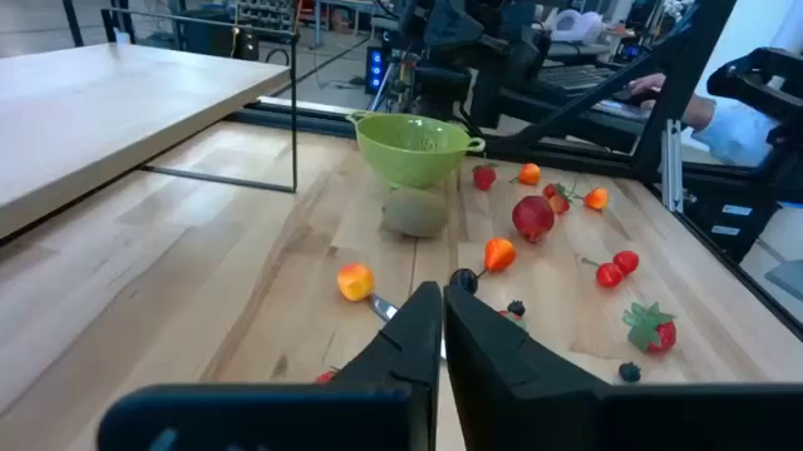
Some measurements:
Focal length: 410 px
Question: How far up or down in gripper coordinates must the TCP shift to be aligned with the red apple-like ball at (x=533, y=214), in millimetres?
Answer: The TCP, moving up or down in the gripper frame to center on the red apple-like ball at (x=533, y=214), needs to go 84 mm down.

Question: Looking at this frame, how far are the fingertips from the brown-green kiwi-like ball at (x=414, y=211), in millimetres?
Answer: Around 319 mm, I'd say.

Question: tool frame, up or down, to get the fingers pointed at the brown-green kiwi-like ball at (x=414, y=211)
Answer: For pointing at the brown-green kiwi-like ball at (x=414, y=211), the required vertical shift in the gripper's frame is down.

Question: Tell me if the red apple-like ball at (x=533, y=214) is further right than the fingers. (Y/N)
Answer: Y

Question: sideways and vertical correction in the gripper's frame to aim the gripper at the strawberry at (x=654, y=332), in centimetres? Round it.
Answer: The sideways and vertical offset from the gripper's axis to the strawberry at (x=654, y=332) is 19 cm to the right and 14 cm down.

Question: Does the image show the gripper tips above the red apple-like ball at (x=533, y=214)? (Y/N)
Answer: N.

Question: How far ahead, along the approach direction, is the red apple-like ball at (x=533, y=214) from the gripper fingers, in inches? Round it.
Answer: About 13 in.

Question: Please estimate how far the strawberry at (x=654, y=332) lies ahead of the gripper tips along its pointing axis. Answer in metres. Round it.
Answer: About 0.18 m, forward only.

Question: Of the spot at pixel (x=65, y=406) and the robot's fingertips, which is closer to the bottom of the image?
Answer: The spot at pixel (x=65, y=406) is closer to the bottom edge than the robot's fingertips.

